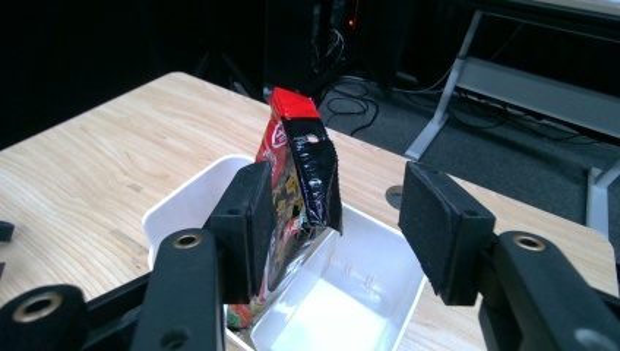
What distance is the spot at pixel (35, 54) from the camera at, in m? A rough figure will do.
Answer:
Around 0.92 m.
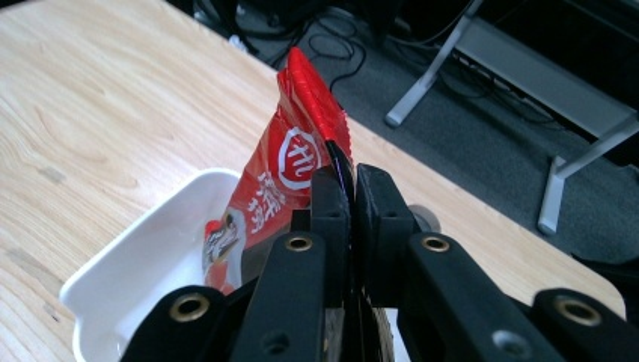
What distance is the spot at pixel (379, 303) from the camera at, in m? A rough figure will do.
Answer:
Around 0.08 m.
